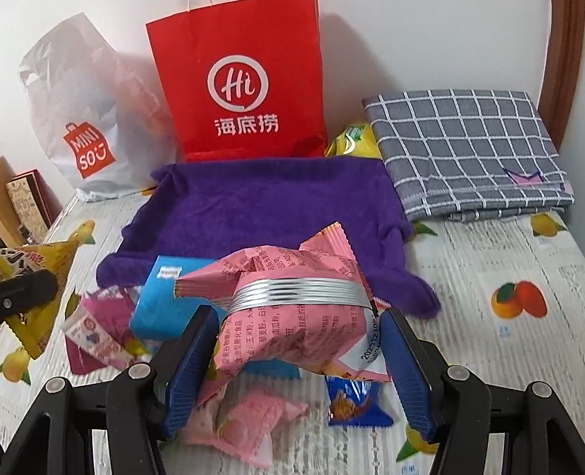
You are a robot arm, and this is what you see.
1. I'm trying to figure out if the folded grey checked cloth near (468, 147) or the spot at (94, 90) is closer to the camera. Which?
spot at (94, 90)
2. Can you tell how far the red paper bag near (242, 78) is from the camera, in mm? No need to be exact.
363
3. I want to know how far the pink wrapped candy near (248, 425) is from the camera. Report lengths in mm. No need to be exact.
203
